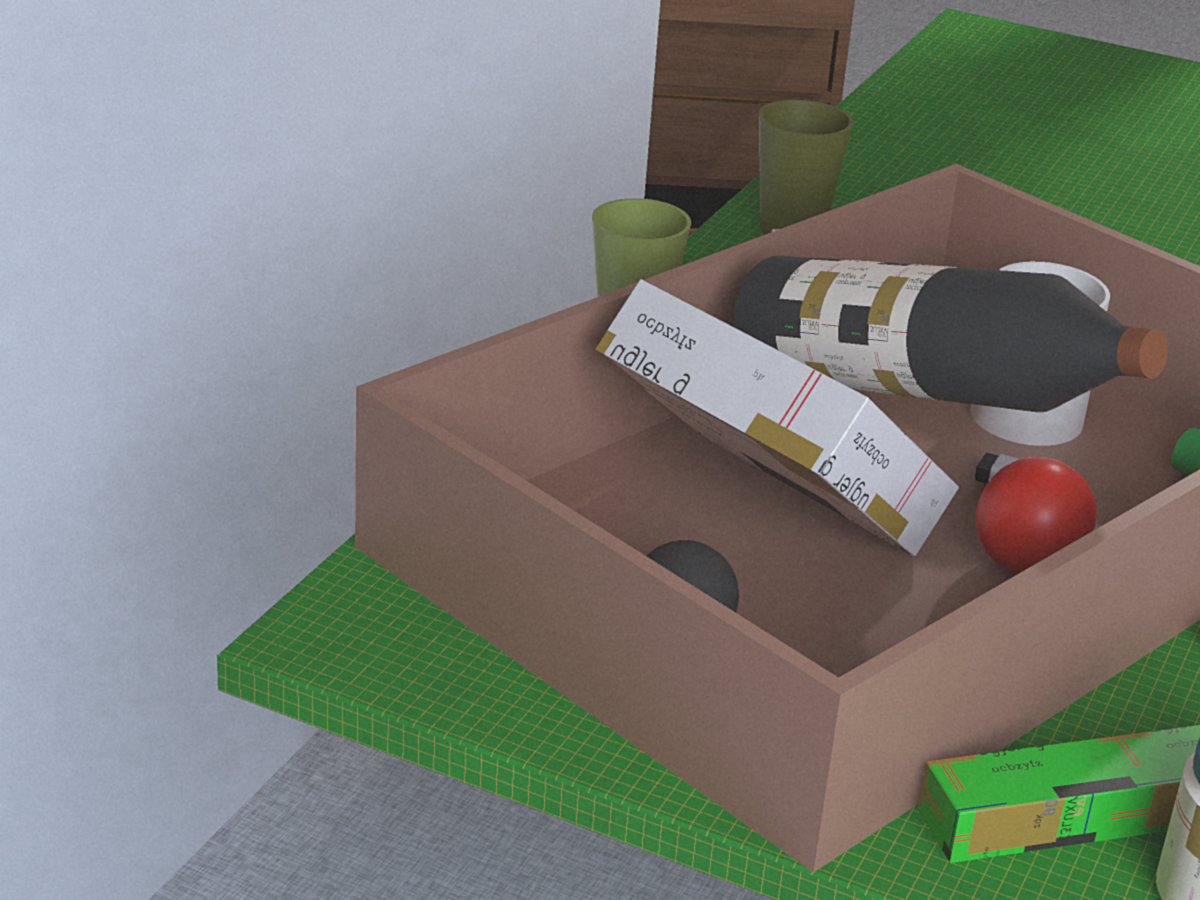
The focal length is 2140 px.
Pixel (895, 640) and the box at (779, 416) are 0.16m apart.
The distance between the lens and the box at (779, 416) is 1.32m.
Straight-line distance, pixel (892, 81) to the bottle at (943, 330): 0.88m.
